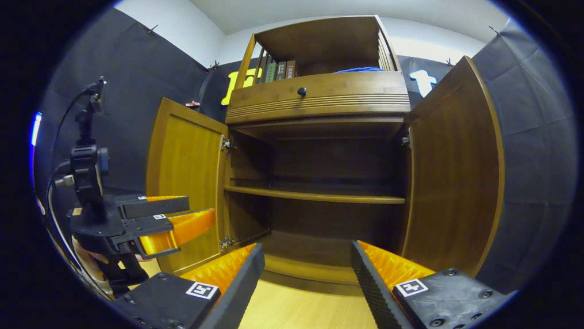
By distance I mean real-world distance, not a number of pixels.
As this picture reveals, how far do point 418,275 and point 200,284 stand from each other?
4.70 inches

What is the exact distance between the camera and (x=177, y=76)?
0.902 metres

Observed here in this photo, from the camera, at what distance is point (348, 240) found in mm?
717

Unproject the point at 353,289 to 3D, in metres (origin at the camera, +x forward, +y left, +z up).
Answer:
(0.437, -0.187, -0.456)

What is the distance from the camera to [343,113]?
1.436 feet

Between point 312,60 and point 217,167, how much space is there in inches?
32.28

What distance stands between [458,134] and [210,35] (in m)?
2.152

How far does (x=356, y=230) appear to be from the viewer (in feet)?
2.343

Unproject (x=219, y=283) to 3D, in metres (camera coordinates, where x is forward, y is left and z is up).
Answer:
(0.081, 0.044, -0.079)

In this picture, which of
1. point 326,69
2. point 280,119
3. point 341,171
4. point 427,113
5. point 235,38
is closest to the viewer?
point 427,113

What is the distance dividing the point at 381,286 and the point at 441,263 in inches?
8.73

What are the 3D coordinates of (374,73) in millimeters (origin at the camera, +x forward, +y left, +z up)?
(418, -226, 289)

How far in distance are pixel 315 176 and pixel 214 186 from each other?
0.400 metres

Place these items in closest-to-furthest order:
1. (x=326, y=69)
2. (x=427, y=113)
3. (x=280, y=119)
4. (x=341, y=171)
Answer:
1. (x=427, y=113)
2. (x=280, y=119)
3. (x=341, y=171)
4. (x=326, y=69)

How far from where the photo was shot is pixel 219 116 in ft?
3.578

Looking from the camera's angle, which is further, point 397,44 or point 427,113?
point 397,44

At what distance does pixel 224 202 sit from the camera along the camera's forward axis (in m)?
0.548

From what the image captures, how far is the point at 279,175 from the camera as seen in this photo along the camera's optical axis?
79.3 cm

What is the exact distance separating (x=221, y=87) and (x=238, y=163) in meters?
0.845

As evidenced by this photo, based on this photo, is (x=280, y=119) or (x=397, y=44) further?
(x=397, y=44)

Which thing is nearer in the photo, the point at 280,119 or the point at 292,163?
the point at 280,119

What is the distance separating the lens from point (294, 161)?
77.9cm

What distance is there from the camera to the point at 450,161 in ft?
0.637
